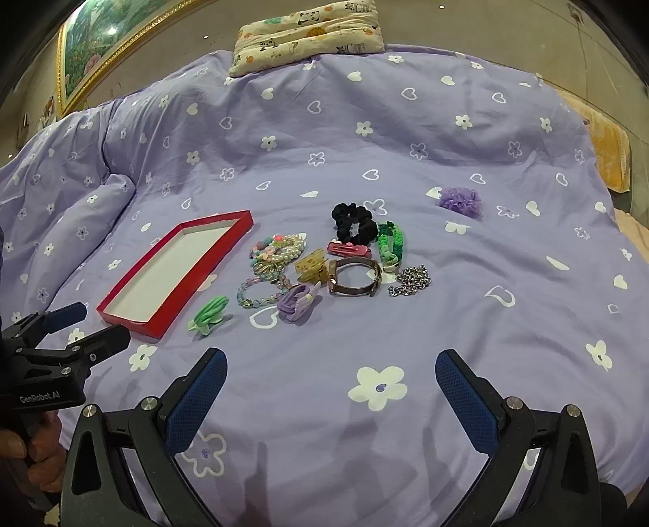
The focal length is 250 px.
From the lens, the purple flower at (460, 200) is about 35 cm away.
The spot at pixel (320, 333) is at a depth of 23 cm.
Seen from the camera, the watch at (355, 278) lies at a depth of 29 cm.
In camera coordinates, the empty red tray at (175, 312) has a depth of 27 cm.
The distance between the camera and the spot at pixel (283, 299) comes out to 26 cm.
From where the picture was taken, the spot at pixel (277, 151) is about 57 cm away.
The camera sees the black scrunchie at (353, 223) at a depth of 36 cm.
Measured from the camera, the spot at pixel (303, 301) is 24 cm away.
